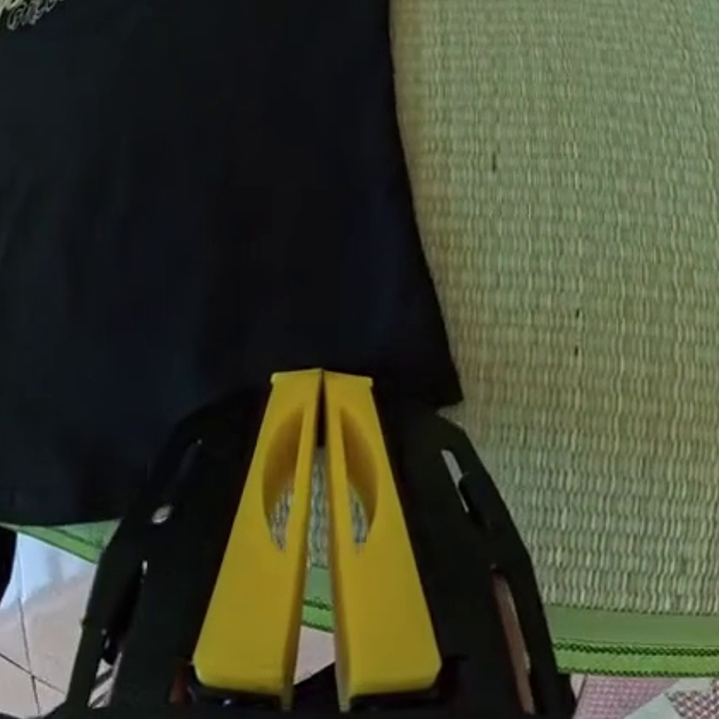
Give me the range from the camera to point (x=197, y=113). [cm] Number only. Answer: 29.8
Is point (x=630, y=166) less than 19 cm from the camera? Answer: Nope.
Where along the depth axis is point (x=481, y=387), counting from the camera? [cm] Number only. Answer: 24.6
Work out which of point (x=403, y=115) and point (x=59, y=184) is closer to the camera. Answer: point (x=403, y=115)
how far away is point (x=197, y=113) from point (x=665, y=338)
[cm] Number only. Answer: 31.9
How far would I have to move to get from point (x=59, y=184) to point (x=481, y=387) in a straight line? [cm] Number only. Answer: 34.5
What's the distance from my viewpoint to point (x=475, y=315)? [cm] Number only. Answer: 25.1
camera to point (x=665, y=338) distance pls
[cm] Number only. Answer: 22.8
